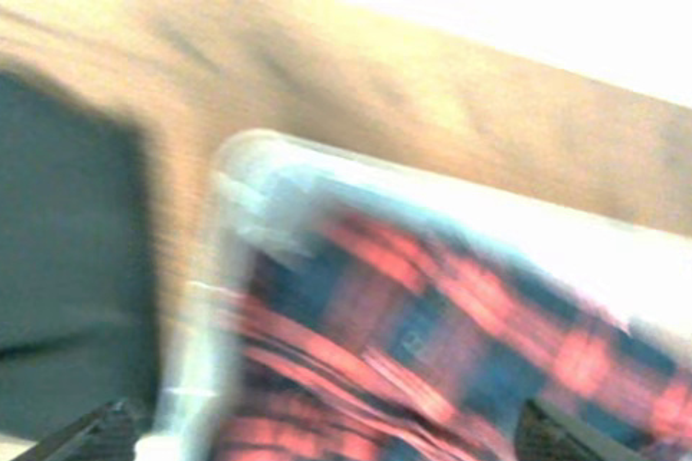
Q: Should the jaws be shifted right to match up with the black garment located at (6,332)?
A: No.
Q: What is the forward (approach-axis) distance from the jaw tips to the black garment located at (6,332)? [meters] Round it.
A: 0.19
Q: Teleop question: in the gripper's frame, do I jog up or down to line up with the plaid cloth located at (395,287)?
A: down
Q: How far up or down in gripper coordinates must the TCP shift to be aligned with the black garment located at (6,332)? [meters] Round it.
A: down: 0.11
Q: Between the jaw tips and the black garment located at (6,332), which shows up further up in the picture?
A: The black garment located at (6,332).
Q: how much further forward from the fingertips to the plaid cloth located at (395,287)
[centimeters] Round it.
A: 16
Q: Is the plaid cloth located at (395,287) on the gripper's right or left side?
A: right
